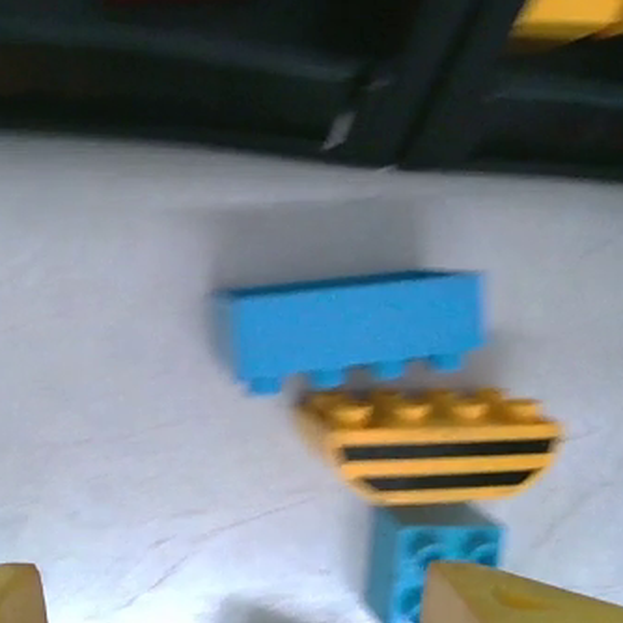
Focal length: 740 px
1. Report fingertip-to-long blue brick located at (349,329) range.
9.4cm.
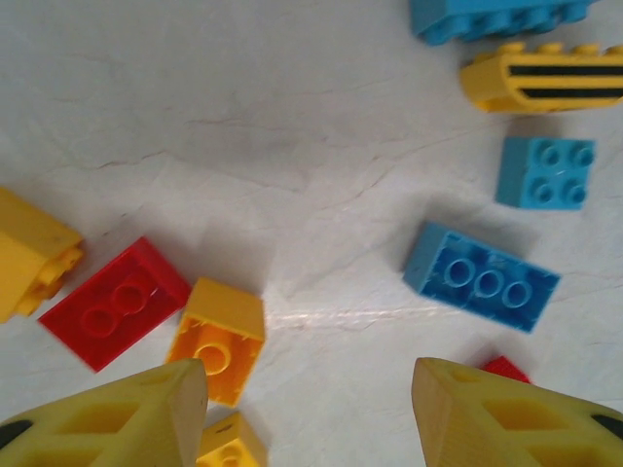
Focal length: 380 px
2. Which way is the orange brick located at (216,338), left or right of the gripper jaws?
Left.
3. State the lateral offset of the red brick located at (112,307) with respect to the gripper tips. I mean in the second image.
Left 7.8cm.
